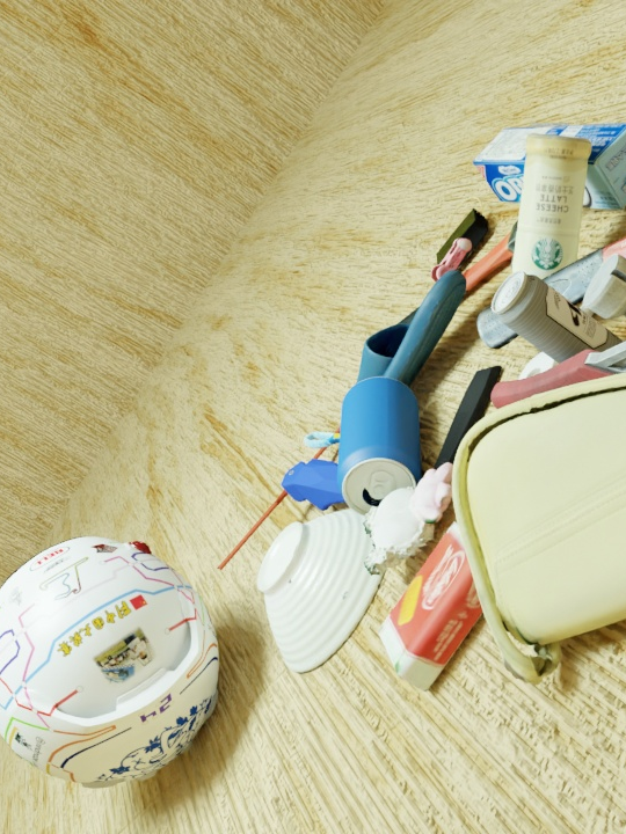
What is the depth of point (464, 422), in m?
0.983
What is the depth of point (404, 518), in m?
0.917
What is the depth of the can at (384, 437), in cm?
103.7
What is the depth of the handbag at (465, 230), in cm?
129.9
